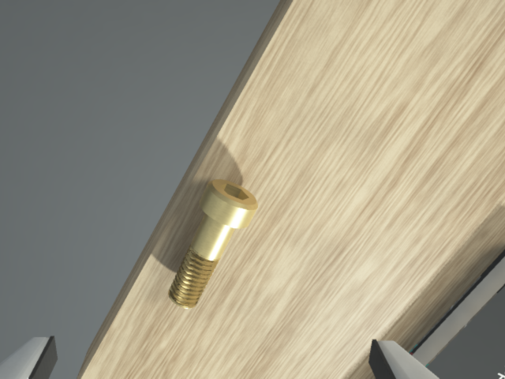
What move in the plane normal to the approach direction makes the tool tip face the bolt head-on? Answer: 1 mm left / 14 mm up
What move in the plane normal to the approach direction makes the tool tip face the point at (353, 163) head-on? Answer: 65 mm right / 43 mm up
What move in the plane normal to the approach direction makes the tool tip face the point at (226, 105) head-on? Answer: 6 mm right / 68 mm up
Check whether the point at (500, 343) lies right of the TCP. True or false? Answer: true
